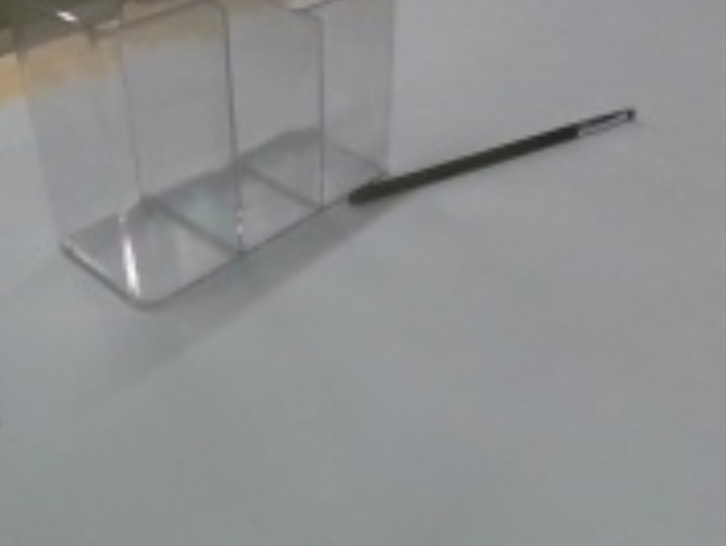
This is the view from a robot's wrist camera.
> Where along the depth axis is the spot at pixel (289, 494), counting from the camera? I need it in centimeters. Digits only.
23.9
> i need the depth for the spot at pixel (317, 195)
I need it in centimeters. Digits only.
33.5
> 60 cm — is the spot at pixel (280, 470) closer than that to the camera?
Yep.
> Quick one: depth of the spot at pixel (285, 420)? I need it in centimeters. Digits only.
26.0
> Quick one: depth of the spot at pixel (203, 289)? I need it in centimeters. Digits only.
30.6
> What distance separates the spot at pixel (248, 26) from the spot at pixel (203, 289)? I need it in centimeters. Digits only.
9.2
